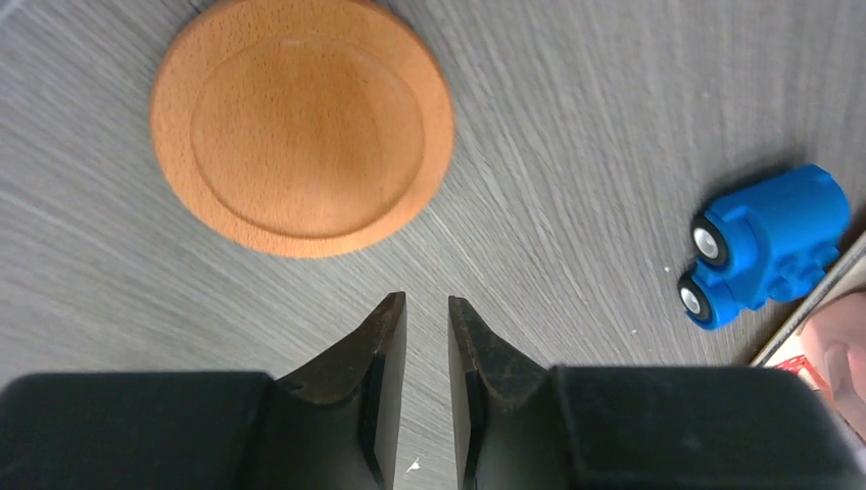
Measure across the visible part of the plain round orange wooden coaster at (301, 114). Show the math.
True span ≈ 8.7 cm
Edge pixels: (151, 128), (453, 128)
Span in pixels = 453 − 151 = 302 px
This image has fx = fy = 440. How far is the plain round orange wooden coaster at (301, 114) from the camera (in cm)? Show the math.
Depth = focal length × true span ÷ span in pixels = 440 × 8.7 ÷ 302 = 12.7 cm
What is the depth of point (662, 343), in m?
0.30
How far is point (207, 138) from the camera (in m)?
0.13
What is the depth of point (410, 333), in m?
0.22
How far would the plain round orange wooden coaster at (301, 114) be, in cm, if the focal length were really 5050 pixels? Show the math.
Depth = focal length × true span ÷ span in pixels = 5050 × 8.7 ÷ 302 = 145.5 cm
